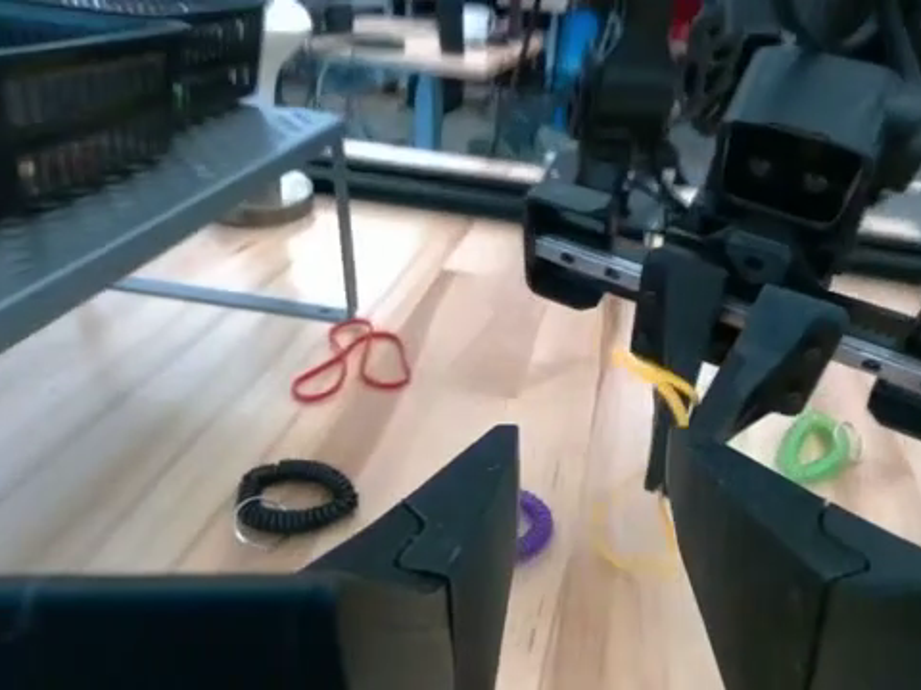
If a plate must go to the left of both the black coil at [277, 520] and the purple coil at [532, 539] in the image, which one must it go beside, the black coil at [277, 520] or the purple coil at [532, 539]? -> the black coil
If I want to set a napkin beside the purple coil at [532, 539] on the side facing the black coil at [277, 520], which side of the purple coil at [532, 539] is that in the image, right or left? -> left
